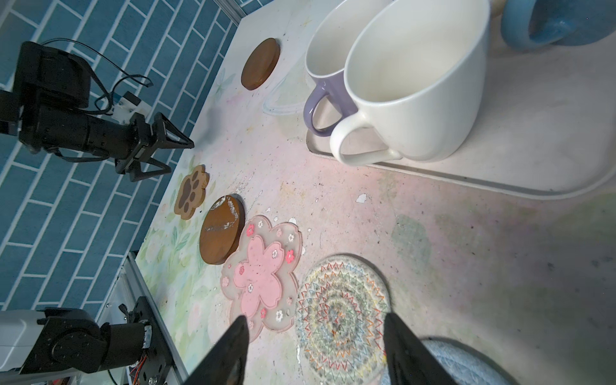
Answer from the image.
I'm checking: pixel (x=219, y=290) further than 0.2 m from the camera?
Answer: yes
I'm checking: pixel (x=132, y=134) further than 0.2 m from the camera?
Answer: yes
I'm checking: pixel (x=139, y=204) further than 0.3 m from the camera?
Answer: yes
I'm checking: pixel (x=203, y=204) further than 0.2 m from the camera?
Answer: yes
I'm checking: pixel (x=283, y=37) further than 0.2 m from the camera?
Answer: yes
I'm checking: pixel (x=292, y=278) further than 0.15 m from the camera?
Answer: yes
